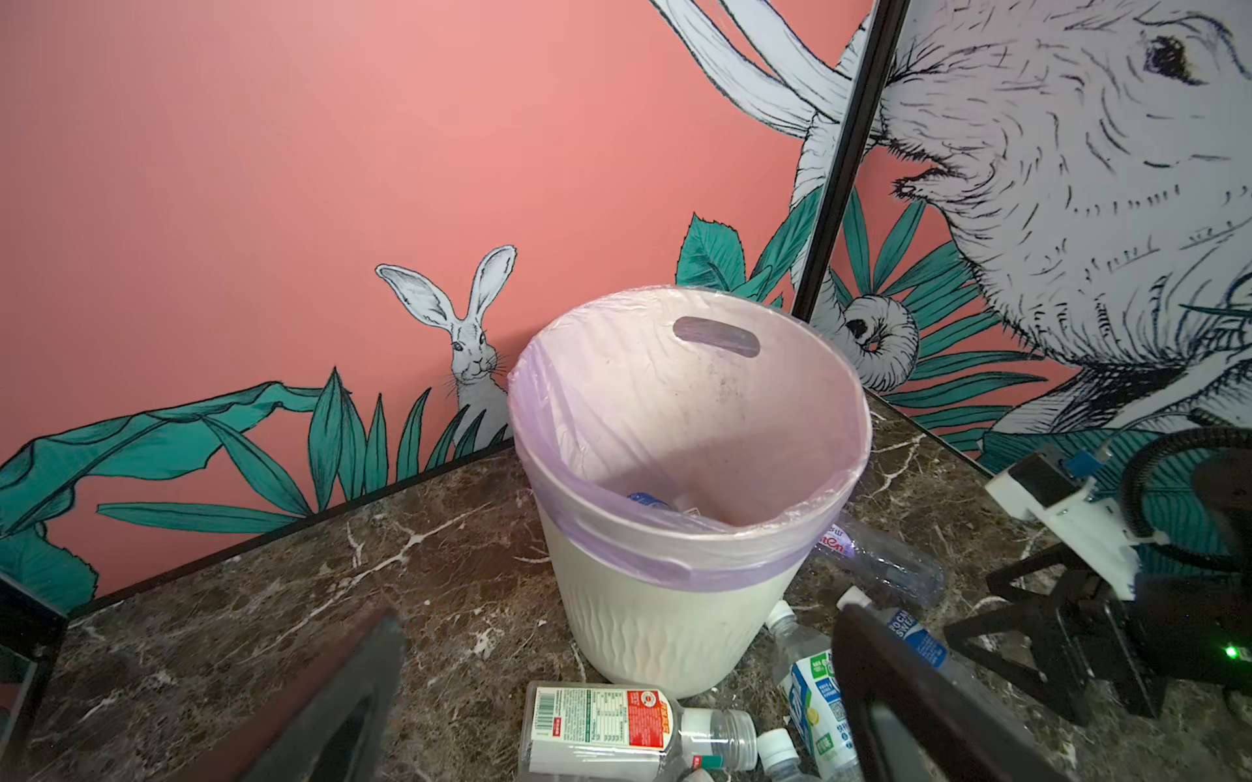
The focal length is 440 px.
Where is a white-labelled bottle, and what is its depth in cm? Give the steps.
Pixel: (597, 731)
Edges: (522, 732), (754, 732)
Size in pixels = 754 - 522 = 232 px
Physical size ≈ 20.2 cm
Distance = focal length × physical size / size in pixels = 440 × 20.2 / 232 = 38.3 cm
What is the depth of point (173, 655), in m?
0.465
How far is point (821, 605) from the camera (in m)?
0.506
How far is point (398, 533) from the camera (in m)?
0.572
